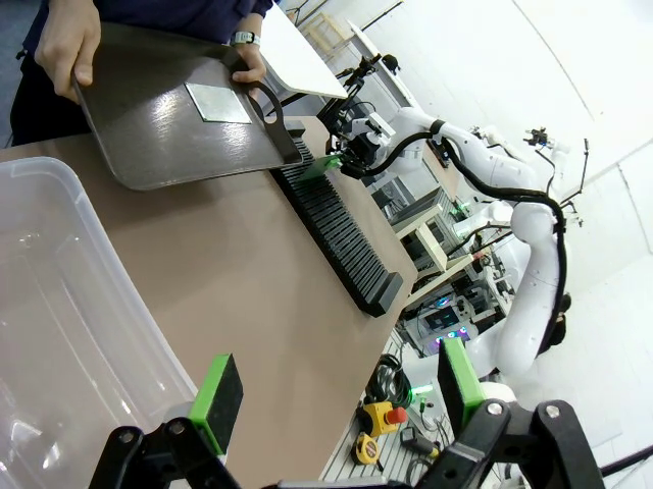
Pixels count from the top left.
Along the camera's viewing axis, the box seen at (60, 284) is 13 in out.
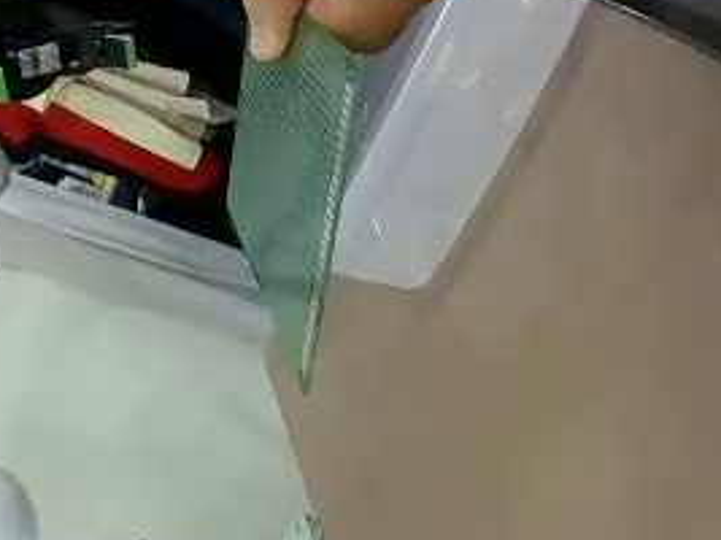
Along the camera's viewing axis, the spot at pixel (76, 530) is 80 in out.
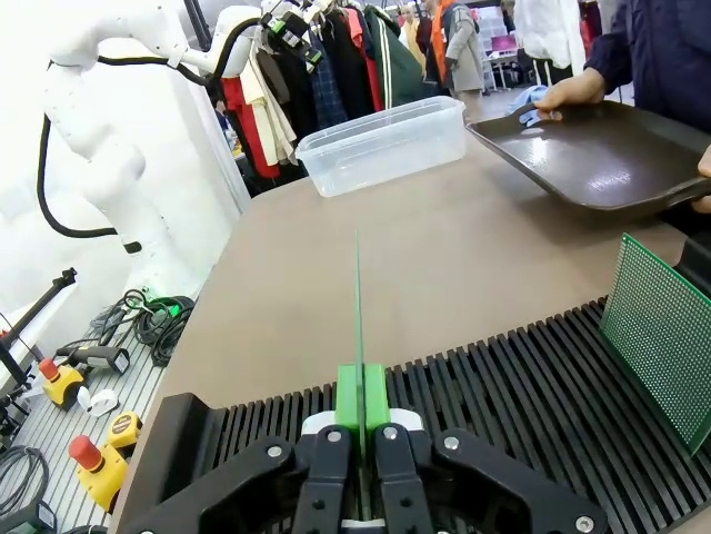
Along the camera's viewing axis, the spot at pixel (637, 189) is 14 in out.
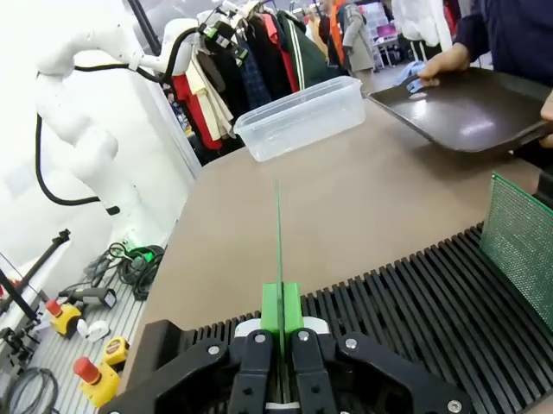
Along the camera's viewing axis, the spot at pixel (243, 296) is 14 in out.
